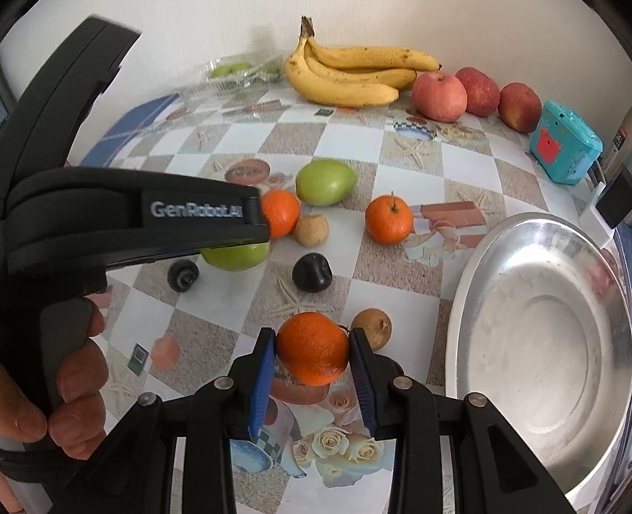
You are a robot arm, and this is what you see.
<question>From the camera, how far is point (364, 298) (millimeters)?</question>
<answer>Close to 176 millimeters.</answer>
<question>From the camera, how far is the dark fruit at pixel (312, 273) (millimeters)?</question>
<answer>Close to 171 millimeters.</answer>
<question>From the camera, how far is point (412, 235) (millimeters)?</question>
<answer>Close to 195 millimeters.</answer>
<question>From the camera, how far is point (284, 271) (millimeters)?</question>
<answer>Close to 193 millimeters.</answer>
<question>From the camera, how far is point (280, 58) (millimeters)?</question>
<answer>Close to 336 millimeters.</answer>
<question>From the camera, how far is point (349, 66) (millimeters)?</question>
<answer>Close to 297 millimeters.</answer>
